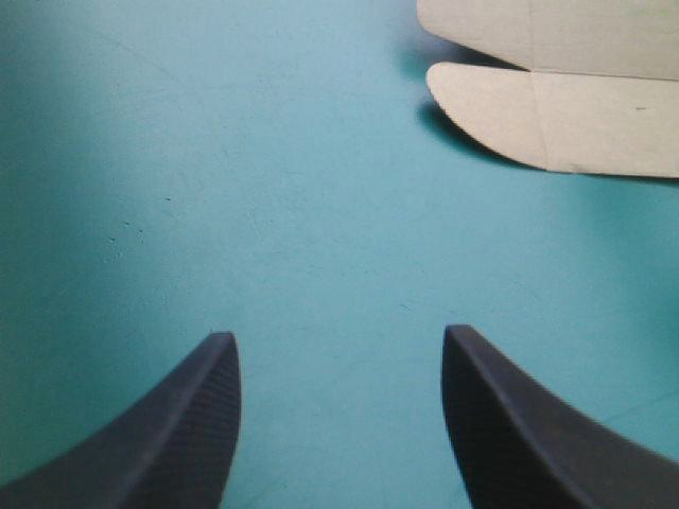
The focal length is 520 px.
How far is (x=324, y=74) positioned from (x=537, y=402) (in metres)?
0.363

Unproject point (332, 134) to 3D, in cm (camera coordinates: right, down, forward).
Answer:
(-0.2, -6.8, 37.5)

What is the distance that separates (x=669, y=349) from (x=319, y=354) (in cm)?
19.6

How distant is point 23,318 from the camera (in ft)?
0.922

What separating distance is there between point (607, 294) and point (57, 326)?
310mm

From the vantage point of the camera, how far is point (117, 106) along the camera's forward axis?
0.376 meters

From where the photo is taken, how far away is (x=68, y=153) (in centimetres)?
34.8

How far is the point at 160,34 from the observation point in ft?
1.396

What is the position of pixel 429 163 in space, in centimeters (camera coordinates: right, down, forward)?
(6.5, -4.5, 36.6)

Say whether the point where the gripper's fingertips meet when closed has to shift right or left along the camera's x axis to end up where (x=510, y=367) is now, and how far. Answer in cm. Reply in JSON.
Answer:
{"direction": "right", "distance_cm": 3.0}

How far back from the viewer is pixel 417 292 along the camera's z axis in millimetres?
307

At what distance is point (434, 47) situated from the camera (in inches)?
17.45

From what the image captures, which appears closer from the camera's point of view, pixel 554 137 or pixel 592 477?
pixel 592 477

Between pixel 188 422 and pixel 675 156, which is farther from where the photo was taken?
pixel 675 156

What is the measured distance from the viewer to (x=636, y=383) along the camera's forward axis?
284 millimetres

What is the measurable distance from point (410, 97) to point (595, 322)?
8.14 inches

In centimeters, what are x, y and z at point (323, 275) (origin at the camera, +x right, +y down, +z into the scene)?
(-0.7, 2.8, 30.9)

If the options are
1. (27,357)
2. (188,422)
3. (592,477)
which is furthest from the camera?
(27,357)

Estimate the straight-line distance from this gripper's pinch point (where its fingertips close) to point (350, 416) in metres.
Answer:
0.157

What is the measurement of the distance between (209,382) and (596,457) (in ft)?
0.205

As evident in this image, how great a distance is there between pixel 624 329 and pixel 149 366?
0.262m

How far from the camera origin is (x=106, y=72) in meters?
0.395

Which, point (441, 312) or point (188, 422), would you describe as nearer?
point (188, 422)

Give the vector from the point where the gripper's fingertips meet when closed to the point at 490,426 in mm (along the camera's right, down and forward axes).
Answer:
(24, 2, -32)

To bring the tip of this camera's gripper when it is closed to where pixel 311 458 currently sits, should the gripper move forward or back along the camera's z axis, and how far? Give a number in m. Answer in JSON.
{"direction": "forward", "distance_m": 0.131}

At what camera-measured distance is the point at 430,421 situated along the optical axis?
26.5 cm

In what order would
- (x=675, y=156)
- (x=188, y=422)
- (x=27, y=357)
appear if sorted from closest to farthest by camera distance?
(x=188, y=422), (x=27, y=357), (x=675, y=156)
